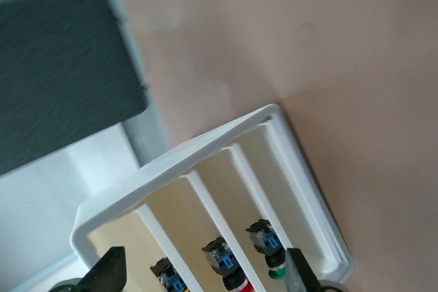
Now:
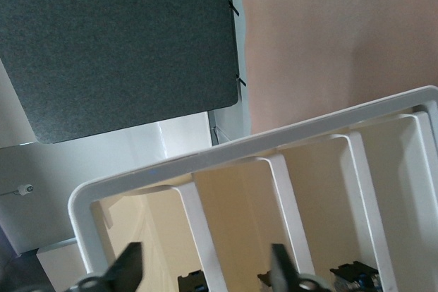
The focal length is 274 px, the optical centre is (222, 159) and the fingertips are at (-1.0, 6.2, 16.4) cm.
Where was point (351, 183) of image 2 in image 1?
[241, 173]
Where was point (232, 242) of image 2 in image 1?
[179, 233]
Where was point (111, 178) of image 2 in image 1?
[92, 217]
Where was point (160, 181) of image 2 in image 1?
[124, 210]
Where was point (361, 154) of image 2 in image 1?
[241, 155]
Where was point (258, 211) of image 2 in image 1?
[190, 207]
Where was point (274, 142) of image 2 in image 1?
[187, 165]
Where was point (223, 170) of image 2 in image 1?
[160, 189]
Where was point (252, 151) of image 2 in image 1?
[175, 174]
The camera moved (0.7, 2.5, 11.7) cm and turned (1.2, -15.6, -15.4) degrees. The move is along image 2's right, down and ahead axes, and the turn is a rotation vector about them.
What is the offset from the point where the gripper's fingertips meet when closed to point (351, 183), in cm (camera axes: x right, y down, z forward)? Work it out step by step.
In image 1: (241, 173)
Lens distortion: small
Without the rotation = (241, 173) rotated by (-1.2, 15.6, 15.4) degrees = (313, 195)
Shift in x = 313 - 351 = -38 px
Pixels from centre = 313 - 222 = 91 px
Depth = (focal length · move right - pixels from centre · move ahead) / shift = (274 · 0.7 - 91 · 11.7) / (-38) = (191.8 - 1064.7) / (-38) = -872.9 / (-38) = 23.0 cm
Right of the camera = (x - centre x) · depth / focal length = (351 - 222) · 23.0 / 274 = 10.8 cm
Down from the camera = (y - centre y) · depth / focal length = (183 - 159) · 23.0 / 274 = 2.0 cm
Offset = (right, down, depth) - fingertips = (10.8, 2.0, 23.0) - (-1.0, 6.2, 16.4) = (11.8, -4.2, 6.6) cm
Between the fingers? no
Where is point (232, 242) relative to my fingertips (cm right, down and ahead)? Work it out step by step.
In image 1: (179, 233)
Lens distortion: small
Without the rotation = (179, 233) rotated by (-1.2, 15.6, 15.4) degrees = (234, 234)
Shift in y = 234 - 242 = -8 px, too small to triangulate
Depth by eye ≈ 22.7 cm
Right of the camera = (x - centre x) · depth / focal length = (232 - 222) · 22.7 / 274 = 0.8 cm
Down from the camera = (y - centre y) · depth / focal length = (242 - 159) · 22.7 / 274 = 6.9 cm
Offset = (right, down, depth) - fingertips = (0.8, 6.9, 22.7) - (-1.0, 6.2, 16.4) = (1.8, 0.7, 6.3) cm
Between the fingers? no
